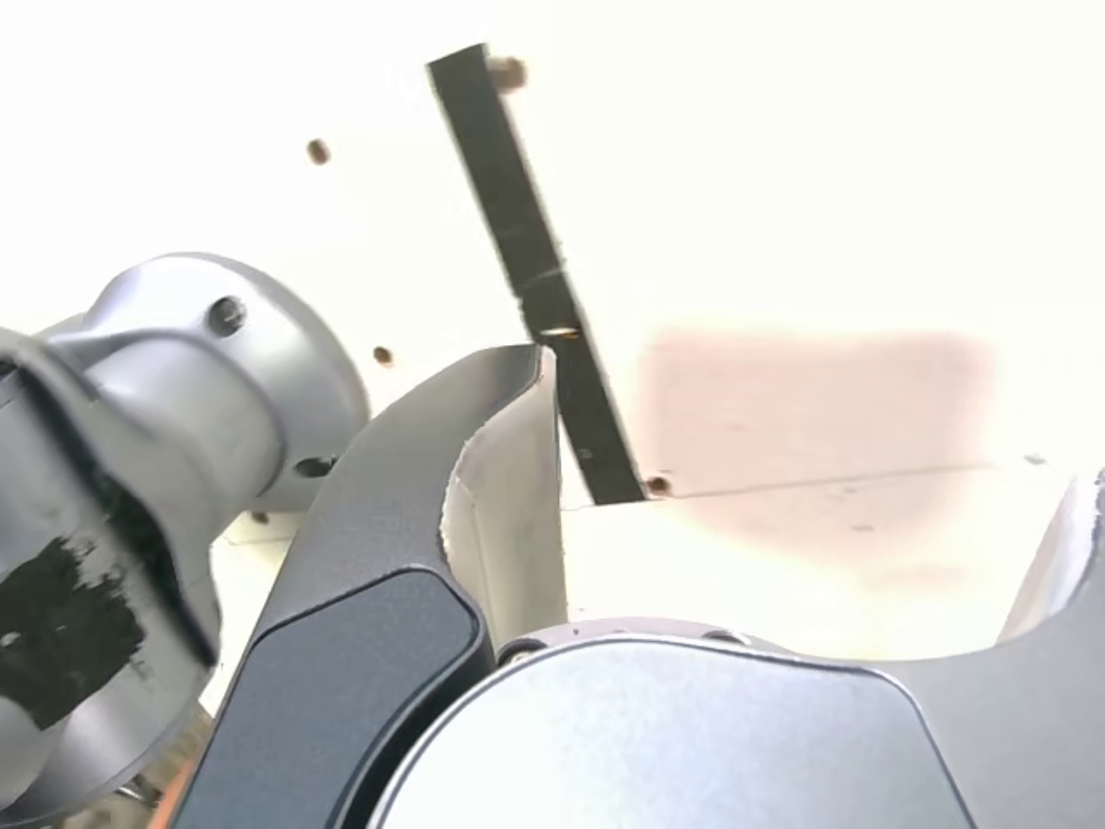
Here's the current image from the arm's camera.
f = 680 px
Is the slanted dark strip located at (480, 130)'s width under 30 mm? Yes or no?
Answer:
yes
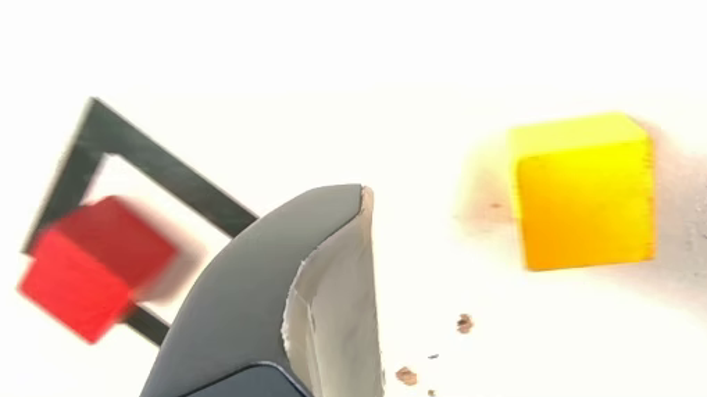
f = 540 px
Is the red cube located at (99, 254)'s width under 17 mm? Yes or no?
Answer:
no
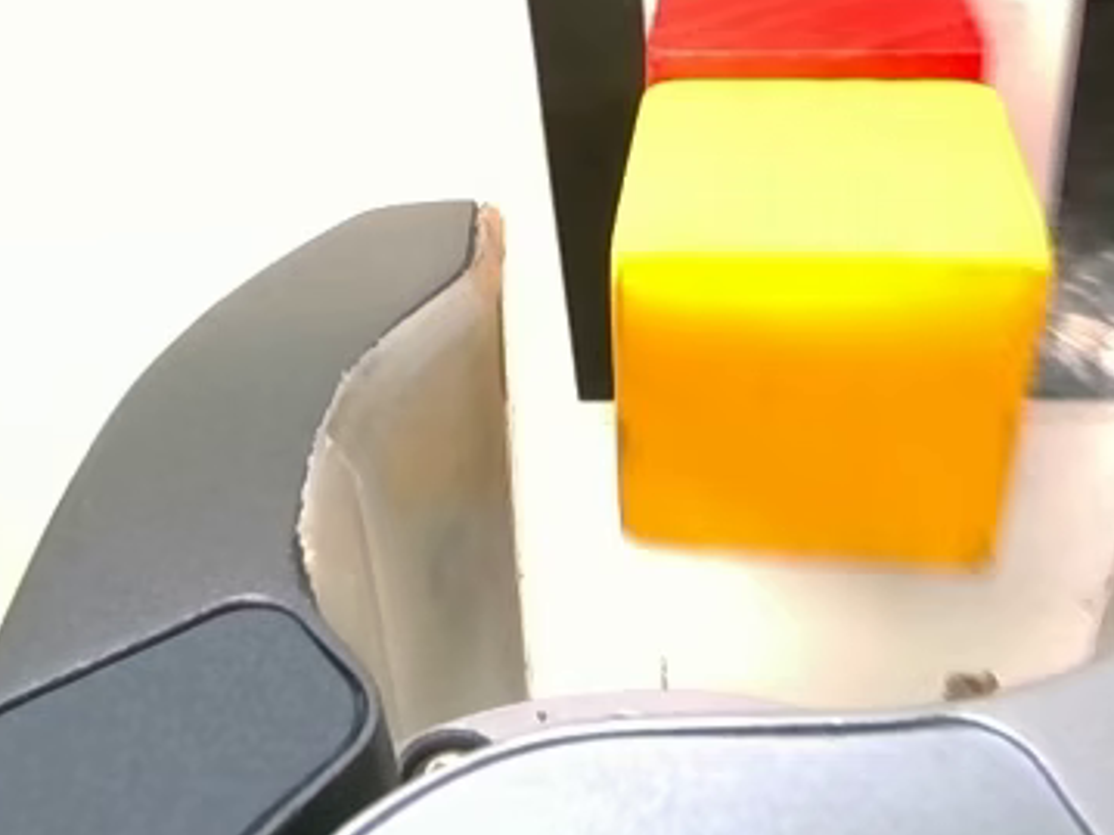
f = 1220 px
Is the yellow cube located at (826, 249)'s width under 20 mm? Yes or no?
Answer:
no
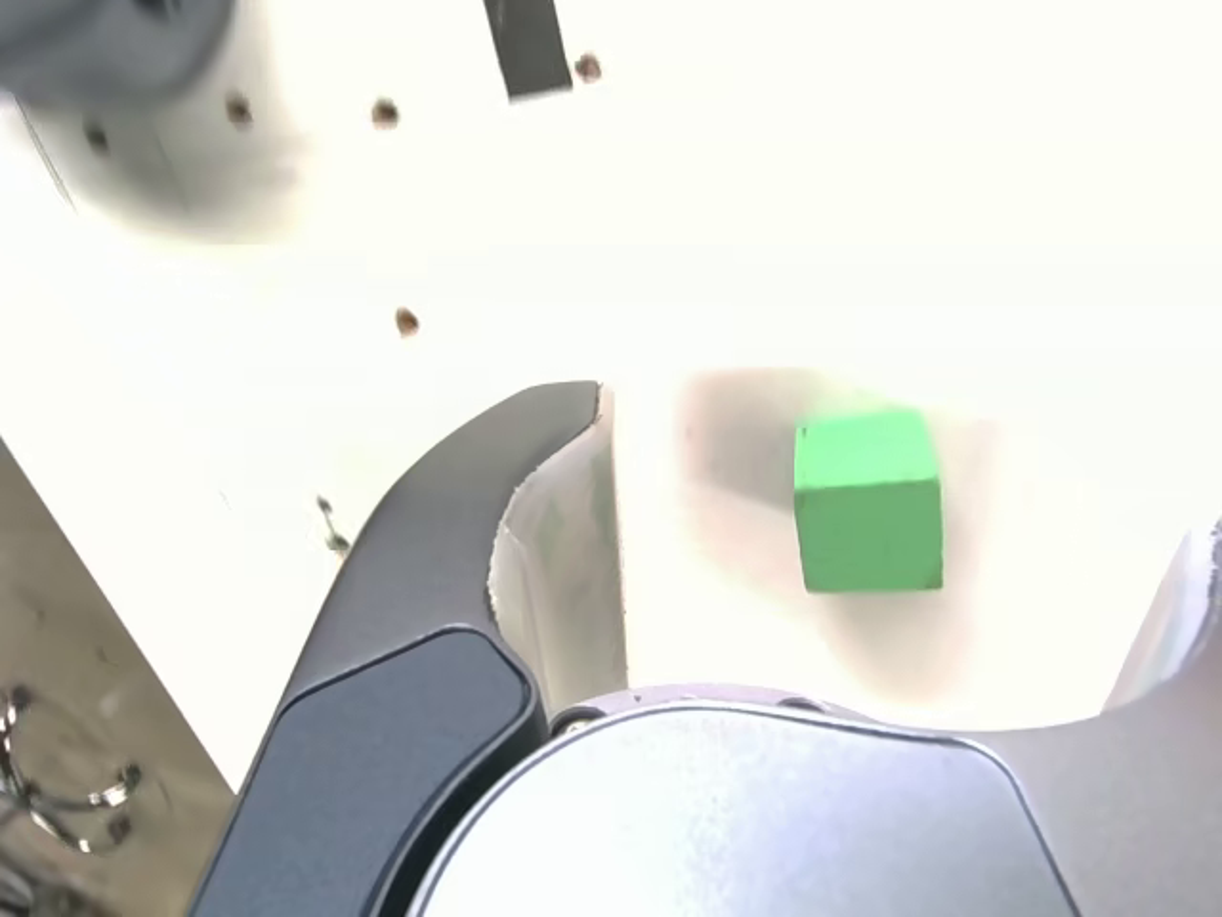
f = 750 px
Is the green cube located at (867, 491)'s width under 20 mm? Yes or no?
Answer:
no
